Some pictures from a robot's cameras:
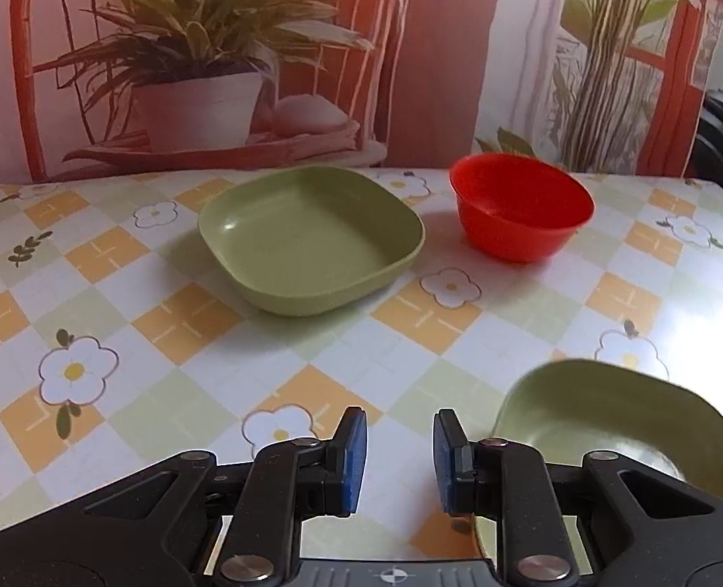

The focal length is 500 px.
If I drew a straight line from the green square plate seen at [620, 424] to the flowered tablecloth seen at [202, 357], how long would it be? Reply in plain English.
Roughly 25.2 centimetres.
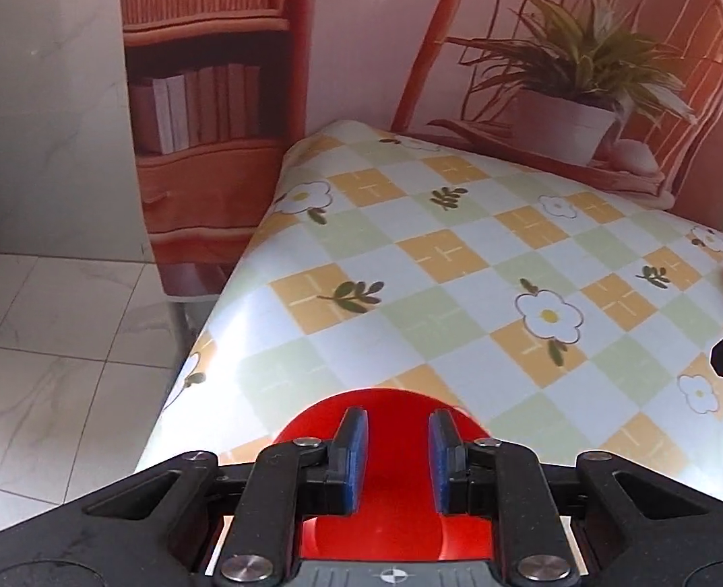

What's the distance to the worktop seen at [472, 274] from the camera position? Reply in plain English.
Depth: 39.2 centimetres.
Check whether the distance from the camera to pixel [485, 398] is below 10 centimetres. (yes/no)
no
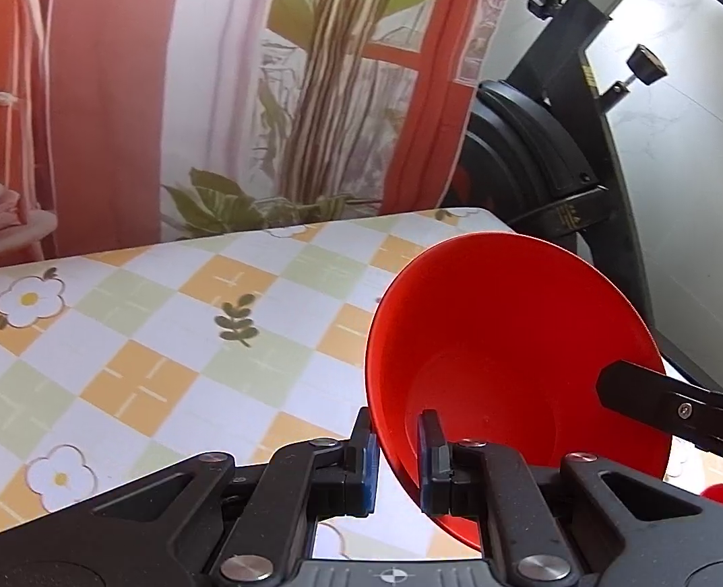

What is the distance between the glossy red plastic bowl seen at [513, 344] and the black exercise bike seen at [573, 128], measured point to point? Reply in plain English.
About 54.8 centimetres.
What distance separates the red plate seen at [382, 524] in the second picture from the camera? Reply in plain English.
Its depth is about 24.1 centimetres.
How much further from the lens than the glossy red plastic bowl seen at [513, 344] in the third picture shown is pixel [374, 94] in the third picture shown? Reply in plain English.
33.7 centimetres behind.
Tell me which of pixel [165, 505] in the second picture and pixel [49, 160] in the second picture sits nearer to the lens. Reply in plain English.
Pixel [165, 505] in the second picture sits closer.
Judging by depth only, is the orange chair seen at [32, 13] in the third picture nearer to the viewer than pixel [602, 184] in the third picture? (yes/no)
yes
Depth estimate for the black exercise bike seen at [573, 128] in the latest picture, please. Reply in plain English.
The camera is 62.7 centimetres from the black exercise bike seen at [573, 128] in the latest picture.
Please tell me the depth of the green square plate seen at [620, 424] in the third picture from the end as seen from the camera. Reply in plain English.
The depth is 25.8 centimetres.
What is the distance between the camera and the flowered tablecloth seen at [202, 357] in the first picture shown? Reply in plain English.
The depth is 29.6 centimetres.
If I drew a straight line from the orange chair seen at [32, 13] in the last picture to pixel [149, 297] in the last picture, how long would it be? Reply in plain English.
It's about 24.8 centimetres.
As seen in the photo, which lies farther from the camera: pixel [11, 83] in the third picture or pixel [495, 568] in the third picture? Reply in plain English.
The farther one is pixel [11, 83] in the third picture.
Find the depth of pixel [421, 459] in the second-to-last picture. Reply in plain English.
Its depth is about 25.0 centimetres.
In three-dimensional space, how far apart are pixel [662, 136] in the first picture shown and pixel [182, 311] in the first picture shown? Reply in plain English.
roughly 70.2 centimetres
